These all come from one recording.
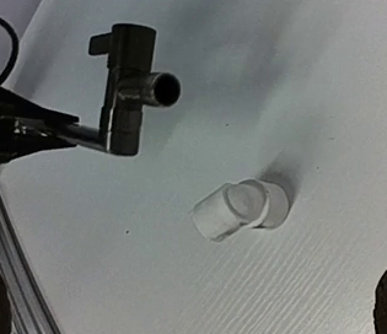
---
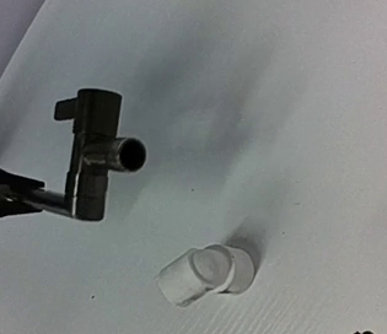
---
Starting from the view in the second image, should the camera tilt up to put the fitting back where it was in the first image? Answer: no
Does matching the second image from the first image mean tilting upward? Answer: yes
